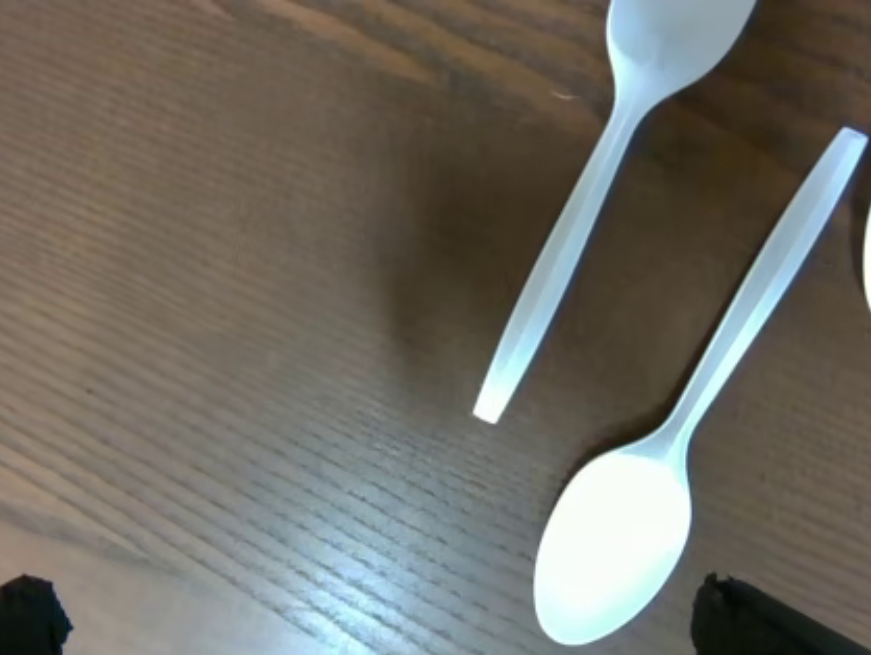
Estimate the sideways and vertical offset of the white handle seen at x=561, y=253 from the gripper's line of sight. Report lengths in centimetres. Count right and up as positive.
(+5.9, +1.5)
The white handle seen at x=561, y=253 — how far ahead of the fingertips along the approach axis (centimetres)?
13.1
